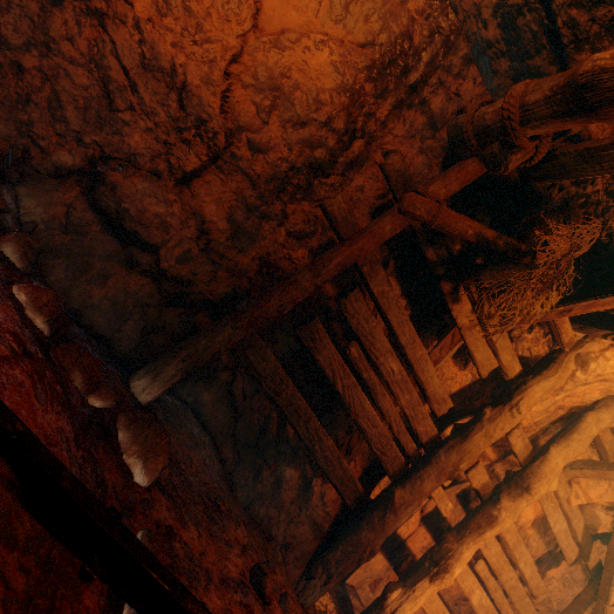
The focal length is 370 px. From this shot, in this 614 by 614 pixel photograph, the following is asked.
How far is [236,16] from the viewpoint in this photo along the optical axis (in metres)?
3.23

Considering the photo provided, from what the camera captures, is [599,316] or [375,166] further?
[599,316]

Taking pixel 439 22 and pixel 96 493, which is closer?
pixel 96 493

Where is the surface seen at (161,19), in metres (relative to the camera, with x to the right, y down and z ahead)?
(-1.21, -2.41, 3.10)

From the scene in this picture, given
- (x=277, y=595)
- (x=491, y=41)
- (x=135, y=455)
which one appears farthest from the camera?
(x=491, y=41)

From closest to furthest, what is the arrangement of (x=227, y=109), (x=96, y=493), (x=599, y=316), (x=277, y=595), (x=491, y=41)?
(x=96, y=493) → (x=277, y=595) → (x=227, y=109) → (x=491, y=41) → (x=599, y=316)

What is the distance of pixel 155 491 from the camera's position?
2.45 meters

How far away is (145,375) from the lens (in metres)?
2.99

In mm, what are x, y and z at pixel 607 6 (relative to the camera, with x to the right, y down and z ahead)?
(2257, -2257, 2638)

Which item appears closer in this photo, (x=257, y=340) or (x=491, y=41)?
(x=257, y=340)

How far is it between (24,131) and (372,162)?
3.07 meters

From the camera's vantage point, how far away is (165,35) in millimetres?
3115

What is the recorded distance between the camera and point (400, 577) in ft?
14.7

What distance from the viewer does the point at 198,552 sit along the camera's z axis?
238 cm

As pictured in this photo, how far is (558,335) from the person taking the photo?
429cm

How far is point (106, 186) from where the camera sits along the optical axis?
10.6ft

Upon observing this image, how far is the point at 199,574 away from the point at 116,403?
44.8 inches

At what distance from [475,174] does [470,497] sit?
4.42m

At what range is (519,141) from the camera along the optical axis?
2981 millimetres

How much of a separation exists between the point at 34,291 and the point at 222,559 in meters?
1.99

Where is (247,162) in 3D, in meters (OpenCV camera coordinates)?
(-0.54, -1.34, 3.43)

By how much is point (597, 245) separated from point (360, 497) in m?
3.67

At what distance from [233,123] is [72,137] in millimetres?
1349
